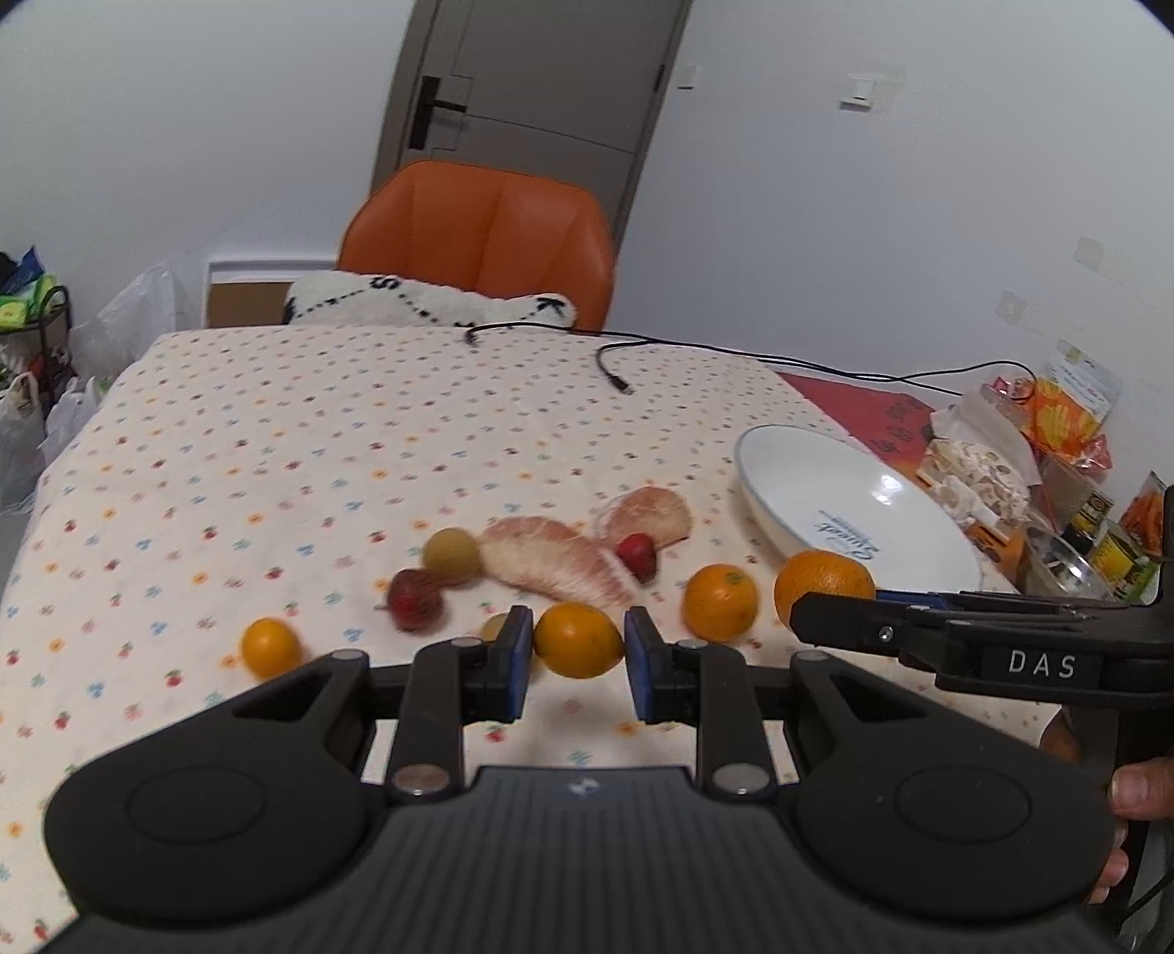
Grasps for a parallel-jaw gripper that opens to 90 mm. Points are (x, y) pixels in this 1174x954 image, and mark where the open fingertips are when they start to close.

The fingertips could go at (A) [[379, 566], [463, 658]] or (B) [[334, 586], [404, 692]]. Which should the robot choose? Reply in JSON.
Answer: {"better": "A", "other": "misses"}

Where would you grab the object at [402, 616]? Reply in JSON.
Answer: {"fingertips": [[351, 594], [484, 621]]}

